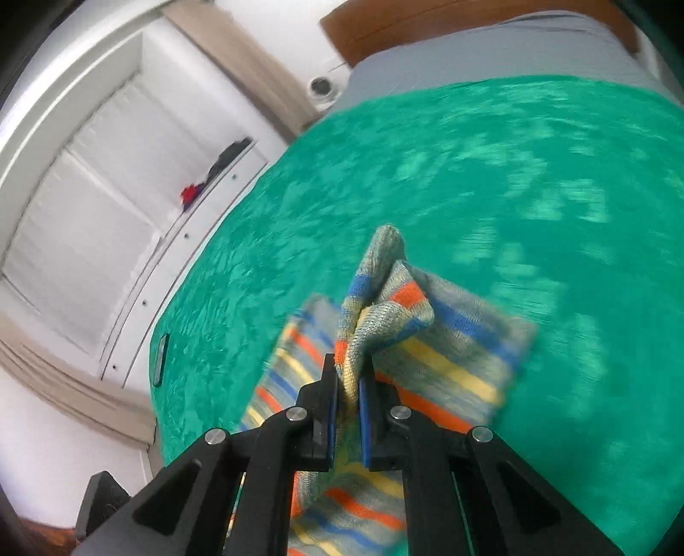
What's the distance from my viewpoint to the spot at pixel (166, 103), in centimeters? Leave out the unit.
179.7
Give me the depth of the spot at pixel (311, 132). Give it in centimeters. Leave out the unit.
96.2
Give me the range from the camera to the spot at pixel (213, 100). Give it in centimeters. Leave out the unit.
166.2
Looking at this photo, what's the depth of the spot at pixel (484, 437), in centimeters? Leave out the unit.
6.2
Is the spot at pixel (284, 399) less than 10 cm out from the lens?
no
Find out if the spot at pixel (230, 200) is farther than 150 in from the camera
no
